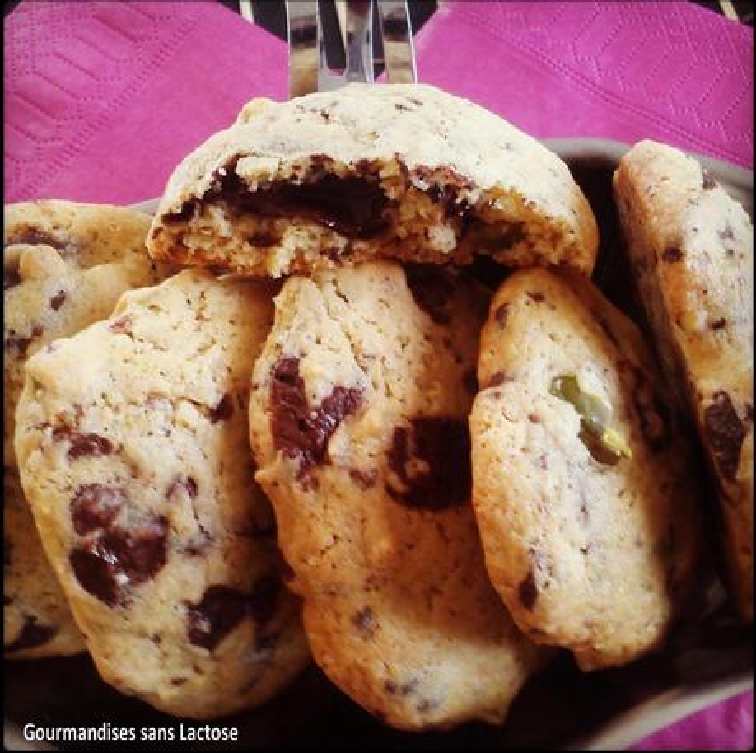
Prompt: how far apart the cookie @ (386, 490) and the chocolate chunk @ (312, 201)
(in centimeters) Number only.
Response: 4.3

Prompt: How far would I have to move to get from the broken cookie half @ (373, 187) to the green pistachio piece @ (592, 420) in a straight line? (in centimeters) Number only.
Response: 4.6

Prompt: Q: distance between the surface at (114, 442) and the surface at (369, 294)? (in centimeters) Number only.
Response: 4.4

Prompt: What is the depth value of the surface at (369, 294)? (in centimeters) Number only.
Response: 24.0

